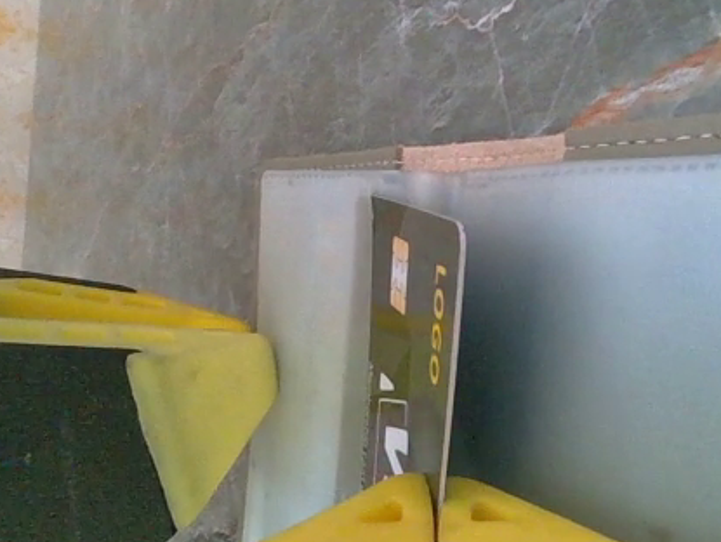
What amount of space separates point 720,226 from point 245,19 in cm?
16.9

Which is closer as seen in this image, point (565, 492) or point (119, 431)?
point (565, 492)

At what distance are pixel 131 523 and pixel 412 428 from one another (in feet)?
0.205

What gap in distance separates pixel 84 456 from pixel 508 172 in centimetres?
8.8

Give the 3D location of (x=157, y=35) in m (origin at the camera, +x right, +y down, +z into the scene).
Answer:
(-0.082, -0.096, 0.285)

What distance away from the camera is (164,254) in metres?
0.266

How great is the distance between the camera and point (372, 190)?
0.128m

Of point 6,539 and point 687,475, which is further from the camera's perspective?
point 6,539

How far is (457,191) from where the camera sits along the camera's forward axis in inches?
4.66

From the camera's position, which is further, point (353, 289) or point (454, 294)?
point (353, 289)

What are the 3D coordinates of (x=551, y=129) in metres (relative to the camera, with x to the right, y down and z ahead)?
(0.031, -0.023, 0.105)

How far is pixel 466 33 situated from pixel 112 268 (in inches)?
9.80

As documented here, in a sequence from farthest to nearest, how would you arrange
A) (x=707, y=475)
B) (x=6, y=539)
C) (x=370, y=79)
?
1. (x=370, y=79)
2. (x=6, y=539)
3. (x=707, y=475)

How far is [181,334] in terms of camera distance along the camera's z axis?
144mm

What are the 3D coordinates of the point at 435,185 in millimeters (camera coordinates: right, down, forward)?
(14, -16, 122)

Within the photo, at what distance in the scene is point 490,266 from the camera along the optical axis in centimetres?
11.0

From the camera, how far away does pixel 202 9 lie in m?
0.241

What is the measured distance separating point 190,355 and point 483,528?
0.076 metres

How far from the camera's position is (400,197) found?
12.5 centimetres

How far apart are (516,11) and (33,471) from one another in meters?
0.113

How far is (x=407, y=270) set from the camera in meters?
0.101

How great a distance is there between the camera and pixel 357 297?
13.2 cm

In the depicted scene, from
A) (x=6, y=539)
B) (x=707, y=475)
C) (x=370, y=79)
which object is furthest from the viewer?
(x=370, y=79)
